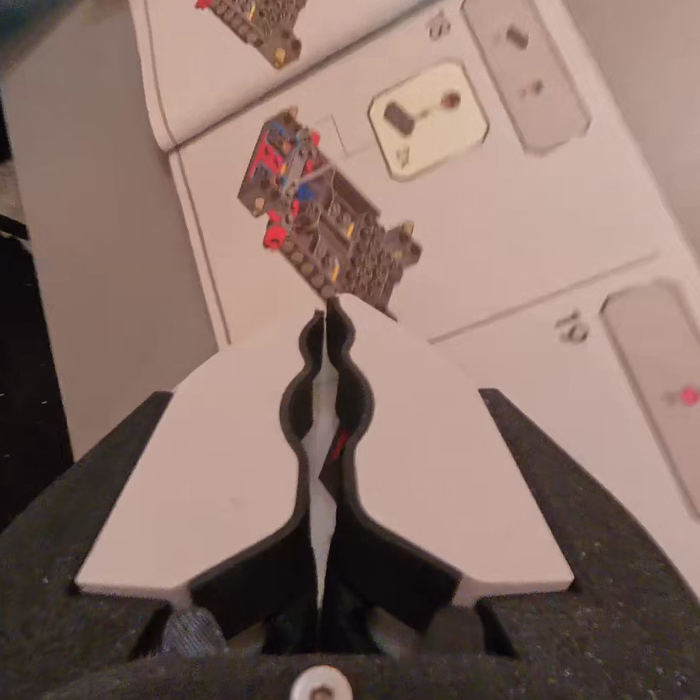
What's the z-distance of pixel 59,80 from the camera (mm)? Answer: approximately 205mm
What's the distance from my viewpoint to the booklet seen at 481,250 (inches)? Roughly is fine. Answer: approximately 6in
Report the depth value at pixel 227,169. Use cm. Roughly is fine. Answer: approximately 17cm
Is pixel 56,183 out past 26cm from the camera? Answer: no
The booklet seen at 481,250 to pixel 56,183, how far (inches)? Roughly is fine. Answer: approximately 7in
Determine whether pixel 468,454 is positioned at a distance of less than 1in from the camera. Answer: no
